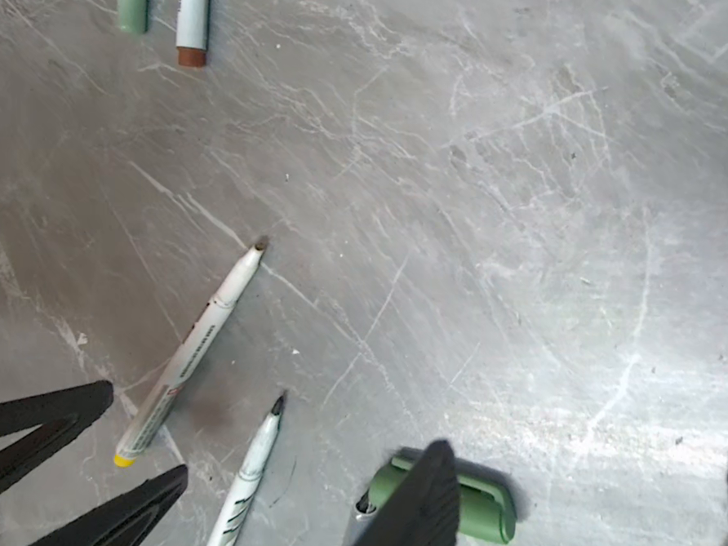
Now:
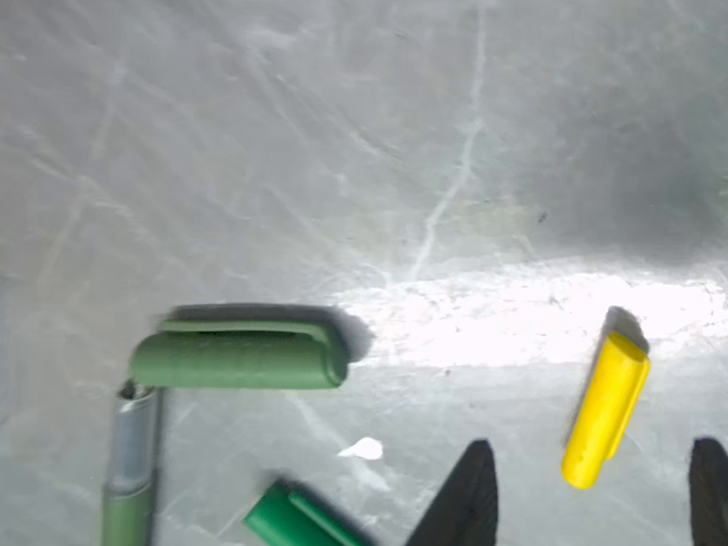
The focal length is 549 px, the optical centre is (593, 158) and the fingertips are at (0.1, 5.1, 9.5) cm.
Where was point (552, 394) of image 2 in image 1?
out of view
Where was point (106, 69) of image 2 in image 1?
[390, 272]
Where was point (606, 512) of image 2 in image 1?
out of view
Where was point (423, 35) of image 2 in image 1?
[603, 285]
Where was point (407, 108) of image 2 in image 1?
[585, 335]
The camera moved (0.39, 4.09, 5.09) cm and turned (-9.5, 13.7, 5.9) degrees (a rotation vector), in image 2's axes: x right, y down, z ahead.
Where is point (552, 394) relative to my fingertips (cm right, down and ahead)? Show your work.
Match in image 1: out of view, so can't triangulate
Estimated depth ≈ 16.0 cm
Right of the camera ≈ -1.2 cm
Down from the camera ≈ 6.4 cm
From the fingertips = (right, down, depth) - fingertips = (-1.2, 6.4, 16.0) - (0.1, 5.1, 9.5) = (-1.3, 1.3, 6.5) cm
Between the fingers? no
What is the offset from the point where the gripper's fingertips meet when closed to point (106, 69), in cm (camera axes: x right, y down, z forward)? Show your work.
Match in image 1: (390, 272)
Lens distortion: small, but non-square pixels can throw off triangulation
Estimated depth ≈ 14.9 cm
Right of the camera ≈ -13.2 cm
Down from the camera ≈ -2.2 cm
From the fingertips = (right, down, depth) - fingertips = (-13.2, -2.2, 14.9) - (0.1, 5.1, 9.5) = (-13.3, -7.3, 5.4) cm
Between the fingers? no
